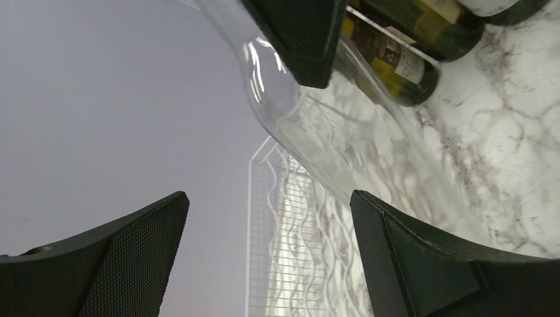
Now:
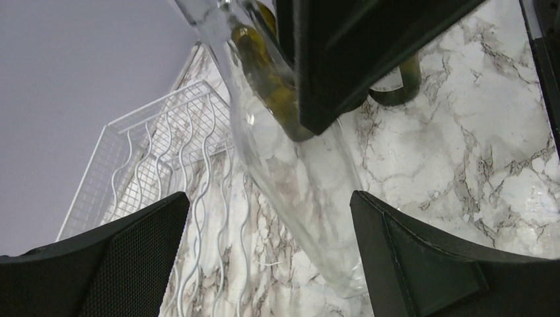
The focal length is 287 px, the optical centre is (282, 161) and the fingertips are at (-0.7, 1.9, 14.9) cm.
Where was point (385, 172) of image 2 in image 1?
[541, 104]
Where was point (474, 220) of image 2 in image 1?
out of view
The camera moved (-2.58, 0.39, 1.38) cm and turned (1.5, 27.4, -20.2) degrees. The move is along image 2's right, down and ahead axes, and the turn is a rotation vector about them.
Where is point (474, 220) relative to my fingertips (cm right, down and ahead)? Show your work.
In image 1: out of view, so can't triangulate
Estimated depth ≈ 29.3 cm
Right of the camera ≈ 19.8 cm
Down from the camera ≈ 6.0 cm
From the fingertips = (right, down, depth) - fingertips = (19.8, 6.0, 29.3) - (-0.7, 1.9, 14.9) = (20.5, 4.1, 14.4) cm
Between the fingers? no
